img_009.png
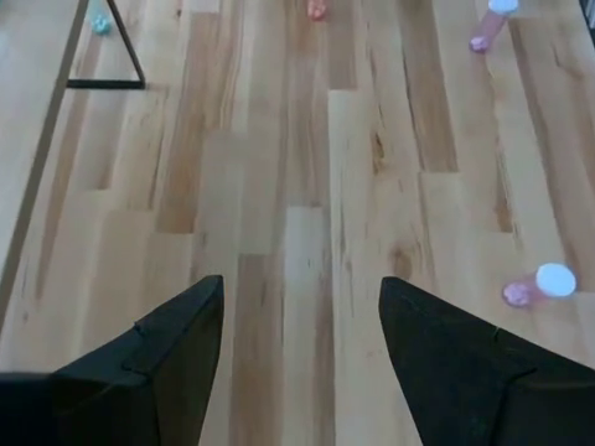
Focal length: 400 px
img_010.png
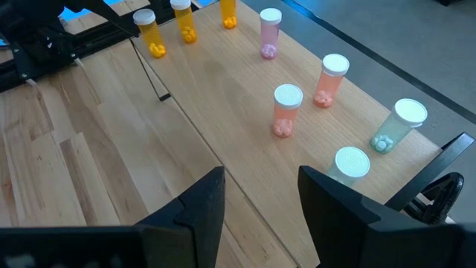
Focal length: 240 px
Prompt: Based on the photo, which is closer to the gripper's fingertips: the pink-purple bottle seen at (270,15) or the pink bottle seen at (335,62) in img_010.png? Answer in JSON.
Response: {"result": "pink bottle"}

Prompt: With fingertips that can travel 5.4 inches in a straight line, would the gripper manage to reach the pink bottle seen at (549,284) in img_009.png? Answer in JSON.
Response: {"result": false}

